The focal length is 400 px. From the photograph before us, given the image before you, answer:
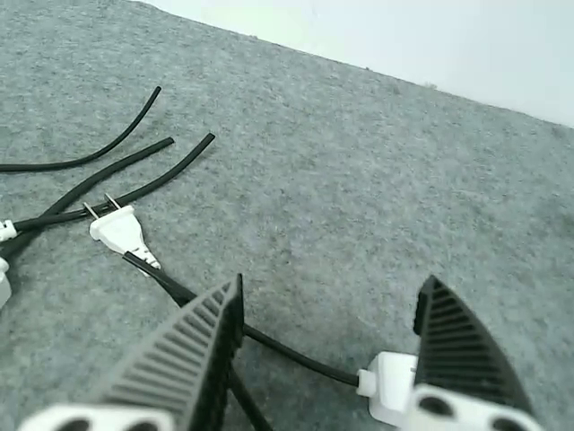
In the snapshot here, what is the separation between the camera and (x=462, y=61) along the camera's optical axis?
14.40 inches

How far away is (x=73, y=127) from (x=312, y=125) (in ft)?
0.485

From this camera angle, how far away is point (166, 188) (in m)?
0.216

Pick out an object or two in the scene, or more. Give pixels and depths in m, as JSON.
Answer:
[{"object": "loose white plug", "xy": [118, 231], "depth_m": 0.186}]

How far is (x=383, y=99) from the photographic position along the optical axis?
328mm

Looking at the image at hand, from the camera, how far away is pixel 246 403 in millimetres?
160

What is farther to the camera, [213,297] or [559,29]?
[559,29]

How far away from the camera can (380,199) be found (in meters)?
0.255

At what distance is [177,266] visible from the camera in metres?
0.190

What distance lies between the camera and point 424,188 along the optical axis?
27.3 centimetres

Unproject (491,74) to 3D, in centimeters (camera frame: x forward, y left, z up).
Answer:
(37.0, -18.8, 13.0)

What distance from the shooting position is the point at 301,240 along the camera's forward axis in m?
0.219

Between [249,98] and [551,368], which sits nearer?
[551,368]

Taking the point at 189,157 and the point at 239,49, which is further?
the point at 239,49

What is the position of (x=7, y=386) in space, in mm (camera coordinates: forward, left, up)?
(144, 99, -61)

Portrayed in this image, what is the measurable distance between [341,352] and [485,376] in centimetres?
10.2

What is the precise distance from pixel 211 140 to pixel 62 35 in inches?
5.17
